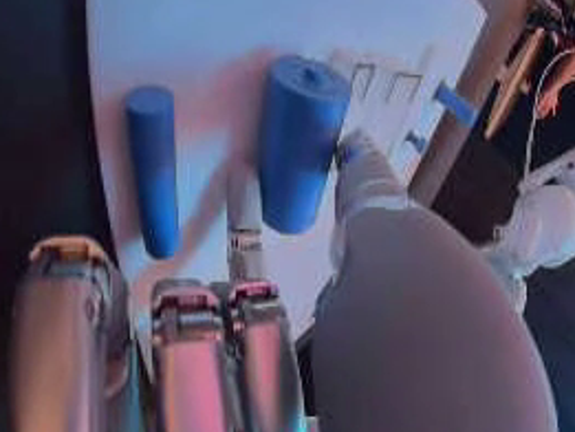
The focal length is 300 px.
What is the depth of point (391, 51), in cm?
17.1
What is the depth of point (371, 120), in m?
0.172
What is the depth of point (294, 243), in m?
0.223
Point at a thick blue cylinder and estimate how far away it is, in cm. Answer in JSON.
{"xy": [300, 142], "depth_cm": 11.3}
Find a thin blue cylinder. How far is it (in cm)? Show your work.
Location: (155, 173)
Edges: (147, 86), (156, 258)
Size in pixels = √((156 - 147)² + (258 - 86)²) = 172 px
True size ≈ 4.8 cm
Depth = focal length × true size / size in pixels = 300 × 4.8 / 172 = 8.4 cm
